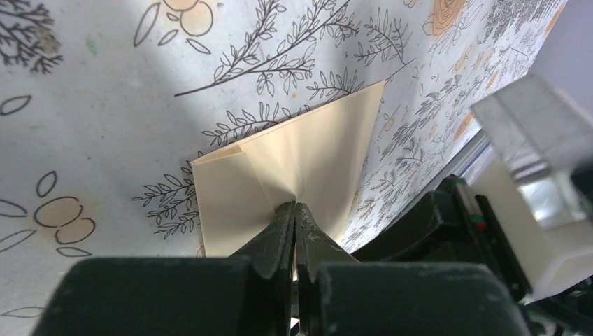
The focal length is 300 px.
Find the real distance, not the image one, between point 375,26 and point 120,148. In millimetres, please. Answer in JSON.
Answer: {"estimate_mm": 107}
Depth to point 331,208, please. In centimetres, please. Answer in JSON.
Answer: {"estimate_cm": 19.1}
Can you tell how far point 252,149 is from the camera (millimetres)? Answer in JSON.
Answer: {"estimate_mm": 110}
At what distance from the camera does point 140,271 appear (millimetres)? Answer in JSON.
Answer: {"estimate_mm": 33}
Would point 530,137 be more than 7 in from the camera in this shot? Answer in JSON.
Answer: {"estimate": false}
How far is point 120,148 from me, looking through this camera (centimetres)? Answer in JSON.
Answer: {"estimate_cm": 7.6}
